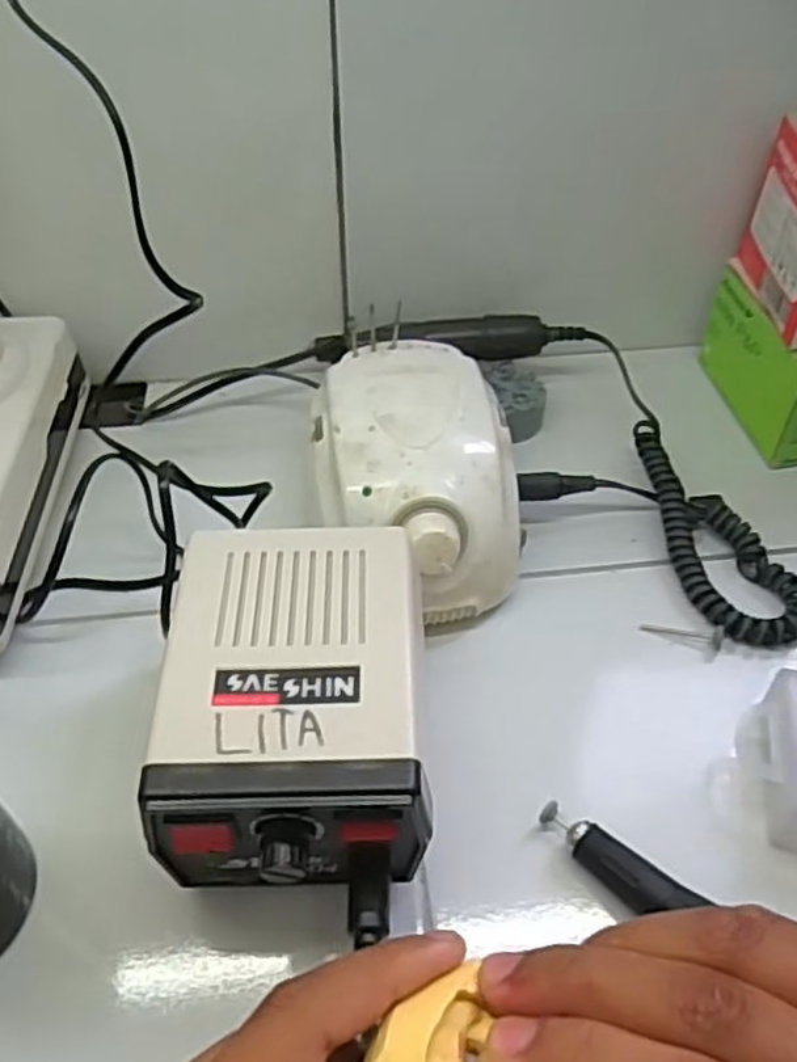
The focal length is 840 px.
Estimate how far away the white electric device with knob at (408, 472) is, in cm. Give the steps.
Endpoints: (426, 341), (426, 626)
True size: about 15.1 cm
Size in the image = 626 - 341 = 285 px
Distance from the camera = focal length * true size / size in the image = 840 * 15.1 / 285 = 44.5 cm
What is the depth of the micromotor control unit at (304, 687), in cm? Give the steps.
Endpoints: (286, 530), (286, 884)
True size: about 14.7 cm
Size in the image = 884 - 530 = 354 px
Distance from the camera = focal length * true size / size in the image = 840 * 14.7 / 354 = 34.9 cm
